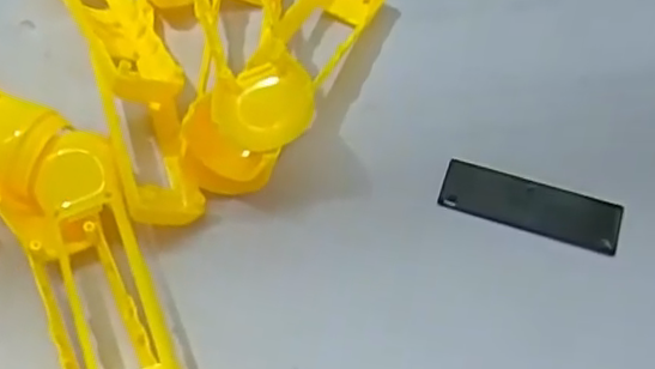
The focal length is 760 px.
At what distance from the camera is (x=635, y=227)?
41.7cm

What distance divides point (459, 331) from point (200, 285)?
5.22 inches

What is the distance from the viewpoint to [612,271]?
1.315 feet

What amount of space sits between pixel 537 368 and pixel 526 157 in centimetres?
12.1

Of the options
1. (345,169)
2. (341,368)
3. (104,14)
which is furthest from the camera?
(104,14)

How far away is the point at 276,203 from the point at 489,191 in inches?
4.55

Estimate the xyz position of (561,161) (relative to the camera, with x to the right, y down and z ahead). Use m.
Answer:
(0.129, -0.013, 0.439)

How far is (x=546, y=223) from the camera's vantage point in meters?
0.413

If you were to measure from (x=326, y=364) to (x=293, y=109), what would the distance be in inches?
5.08

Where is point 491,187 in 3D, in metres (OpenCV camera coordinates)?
(0.088, 0.002, 0.424)

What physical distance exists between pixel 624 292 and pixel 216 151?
0.217 metres

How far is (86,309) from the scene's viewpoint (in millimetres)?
384

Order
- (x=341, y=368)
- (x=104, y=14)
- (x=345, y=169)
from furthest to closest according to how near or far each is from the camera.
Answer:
(x=104, y=14), (x=345, y=169), (x=341, y=368)

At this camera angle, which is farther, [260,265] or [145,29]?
[145,29]

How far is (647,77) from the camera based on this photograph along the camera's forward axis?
0.484 m

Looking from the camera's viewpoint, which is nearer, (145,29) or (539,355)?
(539,355)

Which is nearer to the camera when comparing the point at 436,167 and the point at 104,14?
the point at 436,167

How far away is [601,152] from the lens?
44.5 centimetres

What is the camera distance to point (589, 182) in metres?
0.431

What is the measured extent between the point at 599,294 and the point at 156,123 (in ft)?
0.839

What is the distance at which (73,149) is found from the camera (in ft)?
1.315

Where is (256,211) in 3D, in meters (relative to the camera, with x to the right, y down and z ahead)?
(-0.038, 0.015, 0.411)

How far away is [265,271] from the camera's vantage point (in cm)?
39.6
